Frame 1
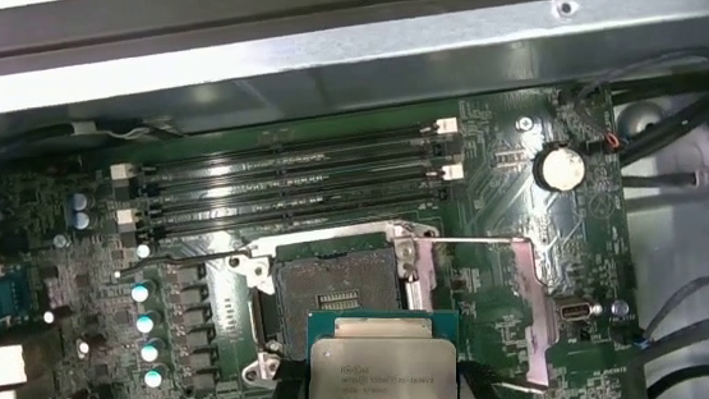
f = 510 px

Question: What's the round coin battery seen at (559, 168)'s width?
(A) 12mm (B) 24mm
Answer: B

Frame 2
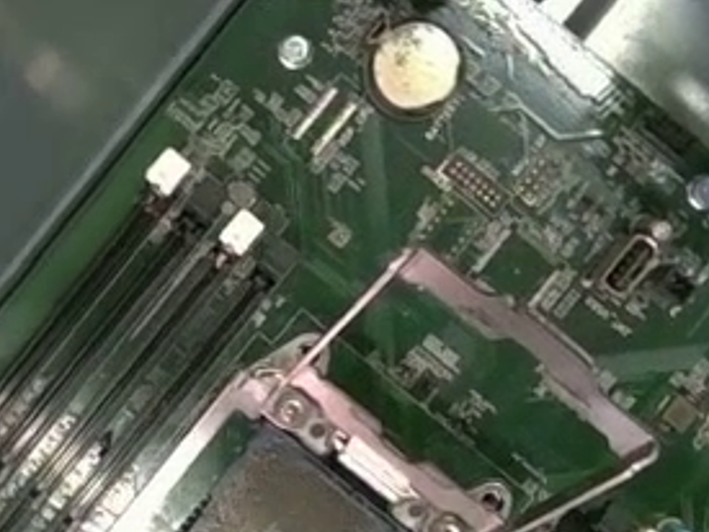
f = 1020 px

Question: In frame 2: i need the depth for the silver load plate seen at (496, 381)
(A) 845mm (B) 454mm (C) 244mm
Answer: C

